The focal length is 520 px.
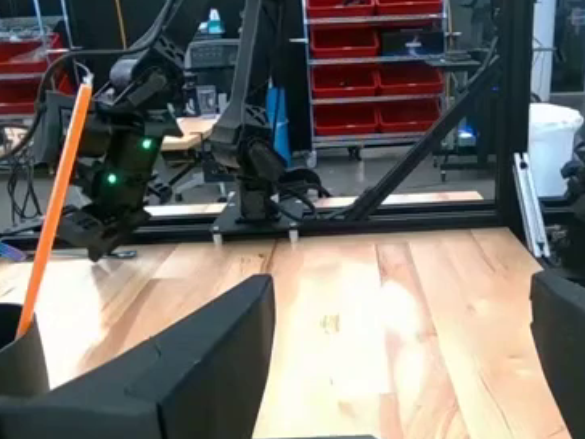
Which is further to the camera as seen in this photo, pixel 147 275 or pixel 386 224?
pixel 386 224

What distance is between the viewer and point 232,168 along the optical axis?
28.89 inches

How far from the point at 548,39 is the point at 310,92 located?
2192 mm

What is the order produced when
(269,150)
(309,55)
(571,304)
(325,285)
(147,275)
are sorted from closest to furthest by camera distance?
1. (571,304)
2. (325,285)
3. (147,275)
4. (269,150)
5. (309,55)

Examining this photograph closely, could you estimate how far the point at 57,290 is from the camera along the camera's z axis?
66.6cm

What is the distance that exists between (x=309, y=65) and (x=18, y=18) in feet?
8.626

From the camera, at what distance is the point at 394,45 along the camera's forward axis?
4629 millimetres

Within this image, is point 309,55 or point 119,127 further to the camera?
point 309,55

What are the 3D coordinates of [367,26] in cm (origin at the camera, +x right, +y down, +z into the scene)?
(67.5, -173.5, 460.0)

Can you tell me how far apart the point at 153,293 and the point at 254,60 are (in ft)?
1.076

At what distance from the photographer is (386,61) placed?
4.646 metres

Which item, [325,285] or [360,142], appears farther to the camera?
[360,142]

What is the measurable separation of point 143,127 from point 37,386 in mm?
394

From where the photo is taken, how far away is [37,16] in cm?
489.0

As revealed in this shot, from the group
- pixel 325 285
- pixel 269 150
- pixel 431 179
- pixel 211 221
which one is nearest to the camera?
pixel 325 285

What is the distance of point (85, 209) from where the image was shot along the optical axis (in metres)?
0.667

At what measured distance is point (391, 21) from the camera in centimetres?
453.2

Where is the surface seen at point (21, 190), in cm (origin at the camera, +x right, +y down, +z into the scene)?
(-113.1, -12.4, 234.6)

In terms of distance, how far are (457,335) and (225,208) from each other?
454 millimetres

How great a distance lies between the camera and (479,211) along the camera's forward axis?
29.67 inches

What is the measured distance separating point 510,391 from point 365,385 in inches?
4.58

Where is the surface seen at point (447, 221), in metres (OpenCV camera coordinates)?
(0.229, 0.002, 0.745)

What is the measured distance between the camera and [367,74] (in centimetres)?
471.1
